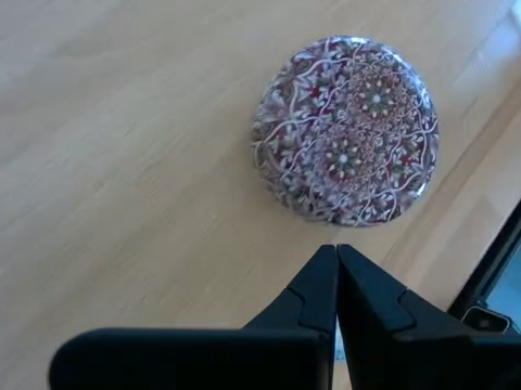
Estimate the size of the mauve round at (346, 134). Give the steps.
Actual size: about 6.0 cm
Edges: (327, 222), (367, 38)
Size in pixels = sqrt((367 - 327)^2 + (222 - 38)^2) = 188 px
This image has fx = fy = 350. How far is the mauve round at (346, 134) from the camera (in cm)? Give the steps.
Depth = focal length * actual size / size in pixels = 350 * 6.0 / 188 = 11.2 cm
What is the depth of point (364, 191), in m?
0.110
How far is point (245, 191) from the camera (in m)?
0.136
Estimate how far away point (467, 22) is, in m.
0.376
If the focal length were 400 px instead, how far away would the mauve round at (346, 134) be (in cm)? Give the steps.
Depth = focal length * actual size / size in pixels = 400 * 6.0 / 188 = 12.8 cm
